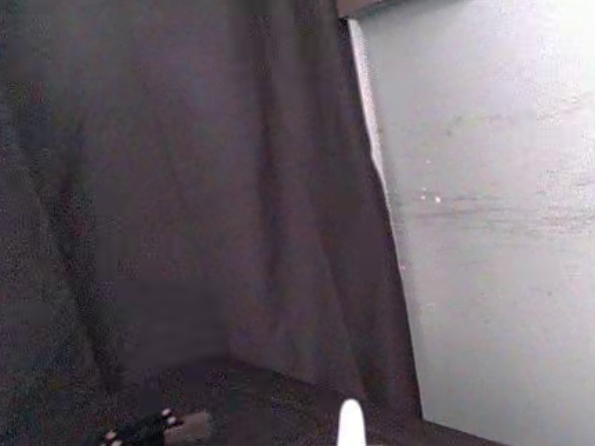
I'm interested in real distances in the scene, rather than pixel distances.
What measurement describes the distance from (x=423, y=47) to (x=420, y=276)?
356mm

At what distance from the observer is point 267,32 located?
0.831 metres

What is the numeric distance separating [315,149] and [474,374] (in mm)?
443

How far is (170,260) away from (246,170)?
0.178m

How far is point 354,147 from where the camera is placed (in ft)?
2.831

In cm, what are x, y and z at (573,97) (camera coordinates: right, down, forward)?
(33.4, -15.2, 65.4)

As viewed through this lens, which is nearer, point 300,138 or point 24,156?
point 24,156

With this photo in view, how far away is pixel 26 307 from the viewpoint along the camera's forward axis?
27.98 inches

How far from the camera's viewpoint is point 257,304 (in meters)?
0.882

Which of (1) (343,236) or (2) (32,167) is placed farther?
(1) (343,236)

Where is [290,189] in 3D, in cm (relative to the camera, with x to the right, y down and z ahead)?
(-1.0, -5.2, 87.0)

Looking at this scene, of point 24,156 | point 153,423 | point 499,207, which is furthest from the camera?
point 499,207

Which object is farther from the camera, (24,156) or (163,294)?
(163,294)

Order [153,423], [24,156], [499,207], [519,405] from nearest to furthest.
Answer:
1. [153,423]
2. [24,156]
3. [499,207]
4. [519,405]

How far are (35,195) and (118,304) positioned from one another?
7.37 inches

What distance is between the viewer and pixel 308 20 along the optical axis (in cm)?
83.7

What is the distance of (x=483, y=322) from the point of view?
32.29 inches

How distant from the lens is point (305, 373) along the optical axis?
913 millimetres

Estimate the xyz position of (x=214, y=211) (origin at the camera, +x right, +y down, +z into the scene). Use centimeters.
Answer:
(-12.6, -1.6, 83.8)

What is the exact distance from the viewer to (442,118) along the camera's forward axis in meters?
0.793

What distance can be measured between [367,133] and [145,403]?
523 millimetres

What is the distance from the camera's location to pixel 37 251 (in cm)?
71.6

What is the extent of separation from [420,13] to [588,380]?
562 millimetres
